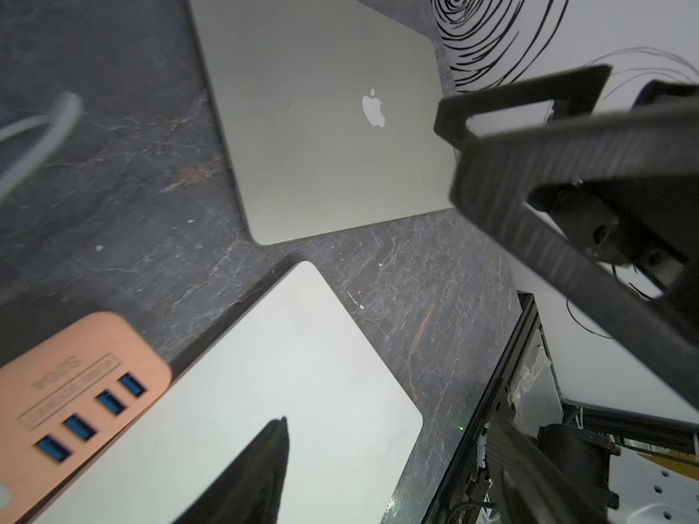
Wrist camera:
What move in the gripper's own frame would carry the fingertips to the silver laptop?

left by 0.055 meters / up by 0.110 meters / forward by 0.242 meters

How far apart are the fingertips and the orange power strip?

0.144 meters

